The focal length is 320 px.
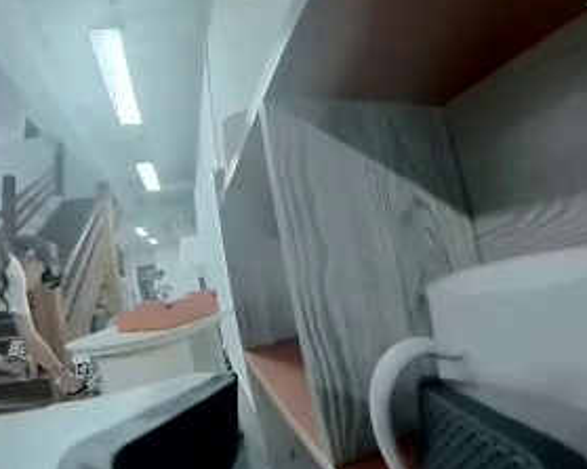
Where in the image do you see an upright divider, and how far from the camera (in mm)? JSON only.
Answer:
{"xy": [352, 301], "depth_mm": 171}

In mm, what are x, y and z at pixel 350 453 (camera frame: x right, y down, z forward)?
(29, 122, 155)

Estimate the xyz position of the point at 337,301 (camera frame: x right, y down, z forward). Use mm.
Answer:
(24, 37, 169)

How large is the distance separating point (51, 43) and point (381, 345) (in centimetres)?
321.9

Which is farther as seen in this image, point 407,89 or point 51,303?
point 51,303

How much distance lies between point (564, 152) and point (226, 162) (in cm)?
36.9

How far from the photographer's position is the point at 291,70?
0.480ft

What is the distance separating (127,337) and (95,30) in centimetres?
185.2

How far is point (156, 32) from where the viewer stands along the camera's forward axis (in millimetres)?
2205

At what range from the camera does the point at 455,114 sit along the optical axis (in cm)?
20.5

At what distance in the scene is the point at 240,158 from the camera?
0.267 m

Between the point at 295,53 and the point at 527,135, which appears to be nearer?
the point at 295,53

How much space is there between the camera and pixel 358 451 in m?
0.157

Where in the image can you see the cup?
(552, 320)

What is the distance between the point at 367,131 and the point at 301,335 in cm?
12.8

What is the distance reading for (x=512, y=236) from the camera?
7.04 inches

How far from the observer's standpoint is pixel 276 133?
0.561ft

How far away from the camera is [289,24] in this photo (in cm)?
11.8

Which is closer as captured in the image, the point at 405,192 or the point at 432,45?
the point at 432,45
